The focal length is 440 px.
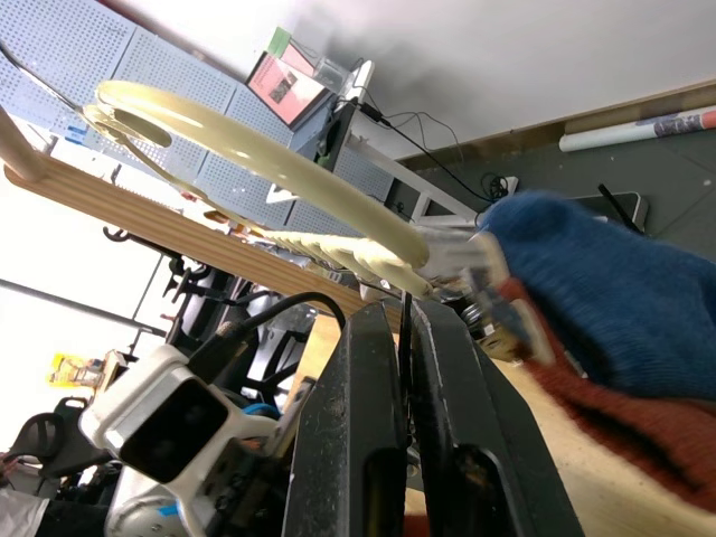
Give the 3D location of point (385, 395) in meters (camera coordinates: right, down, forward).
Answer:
(0.004, 0.019, 0.065)

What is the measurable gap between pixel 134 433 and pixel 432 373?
147 millimetres

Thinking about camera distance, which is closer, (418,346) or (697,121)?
(418,346)

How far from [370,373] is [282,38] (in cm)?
119.3

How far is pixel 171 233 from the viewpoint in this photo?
423 millimetres

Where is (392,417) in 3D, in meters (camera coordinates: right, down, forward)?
(0.005, 0.021, 0.062)

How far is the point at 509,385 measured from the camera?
2.71 inches

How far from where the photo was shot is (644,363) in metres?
0.114

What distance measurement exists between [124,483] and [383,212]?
0.240 metres

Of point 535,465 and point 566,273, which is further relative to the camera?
point 566,273

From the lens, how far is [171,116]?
0.249 feet

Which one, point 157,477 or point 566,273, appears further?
point 157,477

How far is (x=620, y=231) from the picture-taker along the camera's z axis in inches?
5.21

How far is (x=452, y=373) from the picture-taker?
0.069 m

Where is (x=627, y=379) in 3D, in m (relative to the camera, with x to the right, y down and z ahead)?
(0.070, 0.030, 0.114)

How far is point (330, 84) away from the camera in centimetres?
114.7

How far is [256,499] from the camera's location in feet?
0.610

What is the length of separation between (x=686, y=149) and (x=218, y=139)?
1.226m

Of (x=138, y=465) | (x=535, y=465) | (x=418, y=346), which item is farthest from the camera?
(x=138, y=465)

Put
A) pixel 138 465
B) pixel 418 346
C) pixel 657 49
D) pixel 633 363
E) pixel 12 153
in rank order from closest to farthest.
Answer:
1. pixel 418 346
2. pixel 633 363
3. pixel 138 465
4. pixel 12 153
5. pixel 657 49

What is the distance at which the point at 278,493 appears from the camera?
190 millimetres

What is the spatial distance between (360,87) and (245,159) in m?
1.085
